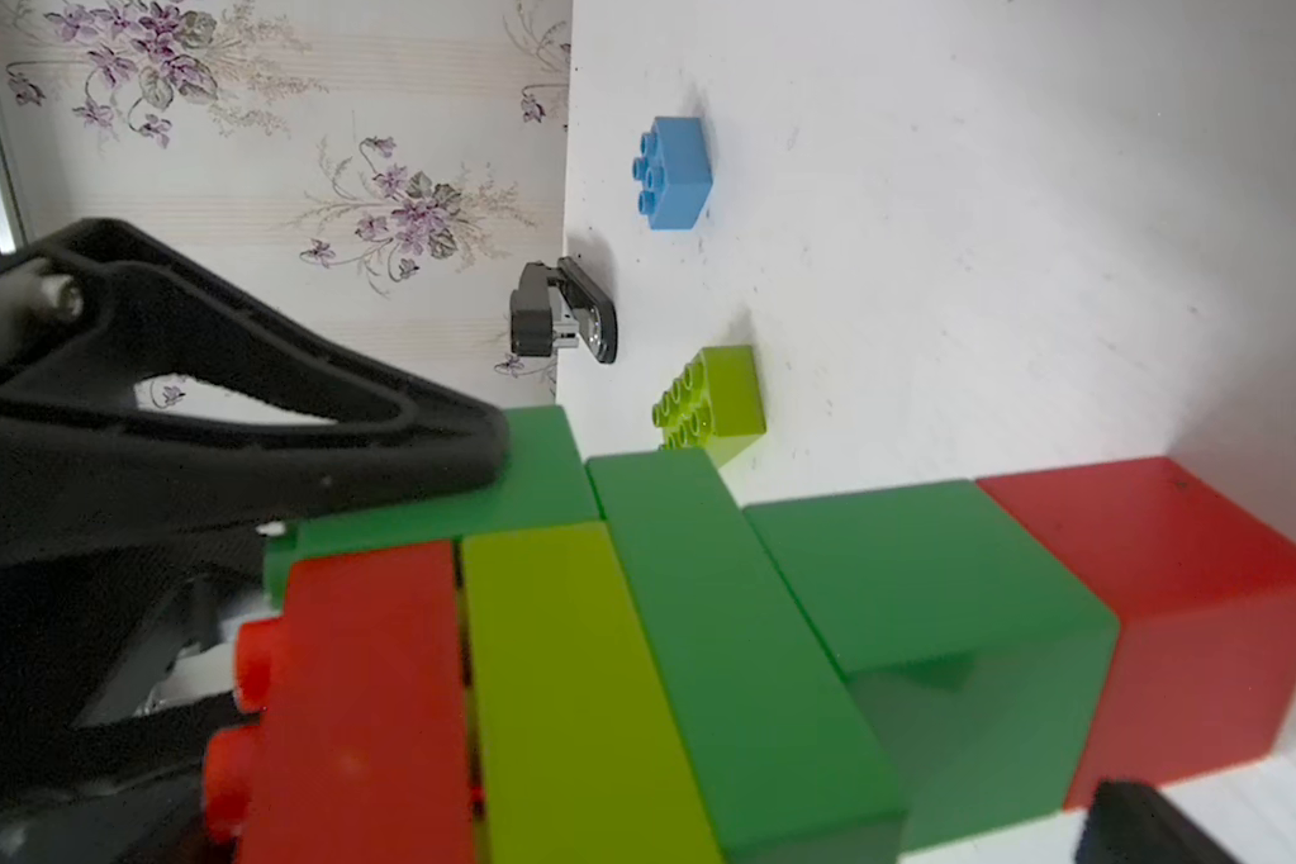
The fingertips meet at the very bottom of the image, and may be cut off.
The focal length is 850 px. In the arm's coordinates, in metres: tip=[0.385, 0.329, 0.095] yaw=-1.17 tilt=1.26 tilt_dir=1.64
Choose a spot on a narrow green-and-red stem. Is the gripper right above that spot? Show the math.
Narrow green-and-red stem: at (1150, 618)
Going straight down, the gripper lands at: (985, 756)
Offset right in the picture ≈ 0.006 m
Offset up in the picture ≈ 0.018 m
Picture right, in the arm's axes = (cos(yaw), sin(yaw)) = (cos(-1.17), sin(-1.17)) = (0.390, -0.921)
Picture up, in the arm's axes = (-sin(yaw), cos(yaw)) = (0.921, 0.390)
Move = offset right × picture right + offset up × picture up = 0.006 × (0.390, -0.921) + 0.018 × (0.921, 0.390) = (0.019, 0.001) m
Target = tip + move = (0.385, 0.329) + (0.019, 0.001) = (0.404, 0.330) m
Distance to move = √(0.019² + 0.001²) = 0.019 m
Lined up (within 0.02 m)? 0.019 < 0.02, so yes
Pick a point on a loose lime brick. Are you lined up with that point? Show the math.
Loose lime brick: at (710, 393)
Going straight down, the gripper lands at: (985, 756)
Offset right in the picture ≈ -0.193 m
Offset up in the picture ≈ 0.004 m
Picture right, in the arm's axes = (cos(yaw), sin(yaw)) = (cos(-1.17), sin(-1.17)) = (0.390, -0.921)
Picture up, in the arm's axes = (-sin(yaw), cos(yaw)) = (0.921, 0.390)
Move = offset right × picture right + offset up × picture up = -0.193 × (0.390, -0.921) + 0.004 × (0.921, 0.390) = (-0.072, 0.179) m
Target = tip + move = (0.385, 0.329) + (-0.072, 0.179) = (0.313, 0.508) m
Distance to move = √((-0.072)² + 0.179²) = 0.193 m
Lined up (within 0.02 m)? 0.193 ≥ 0.02, so no
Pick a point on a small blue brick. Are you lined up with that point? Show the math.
Small blue brick: at (675, 171)
Going straight down, the gripper lands at: (985, 756)
Offset right in the picture ≈ -0.235 m
Offset up in the picture ≈ 0.078 m
Picture right, in the arm's axes = (cos(yaw), sin(yaw)) = (cos(-1.17), sin(-1.17)) = (0.390, -0.921)
Picture up, in the arm's axes = (-sin(yaw), cos(yaw)) = (0.921, 0.390)
Move = offset right × picture right + offset up × picture up = -0.235 × (0.390, -0.921) + 0.078 × (0.921, 0.390) = (-0.020, 0.247) m
Target = tip + move = (0.385, 0.329) + (-0.020, 0.247) = (0.365, 0.576) m
Distance to move = √((-0.020)² + 0.247²) = 0.248 m
Lined up (within 0.02 m)? 0.248 ≥ 0.02, so no
